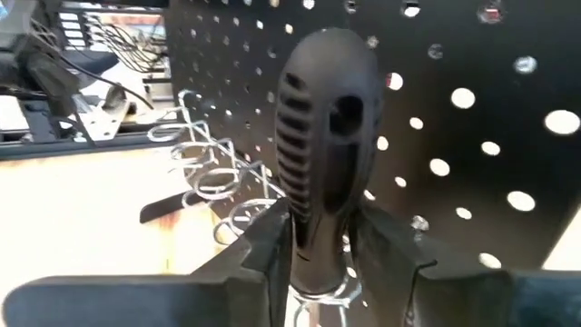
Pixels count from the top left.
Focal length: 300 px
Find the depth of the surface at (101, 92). 556 mm
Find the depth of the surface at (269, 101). 173 mm
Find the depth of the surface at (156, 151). 457 mm
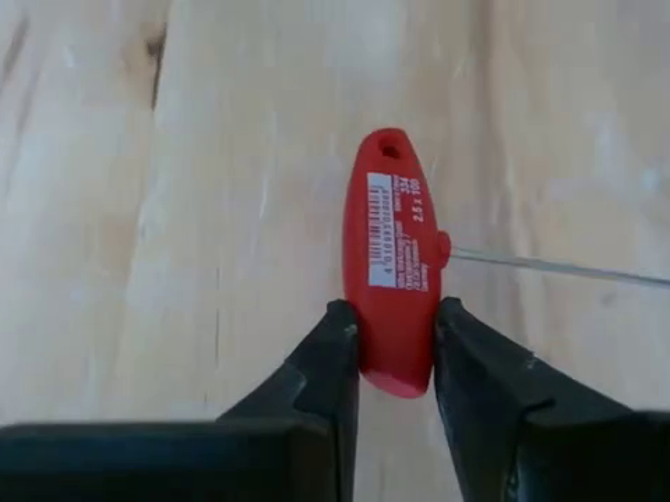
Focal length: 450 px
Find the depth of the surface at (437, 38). 182 mm
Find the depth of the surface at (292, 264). 146 mm
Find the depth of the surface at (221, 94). 168 mm
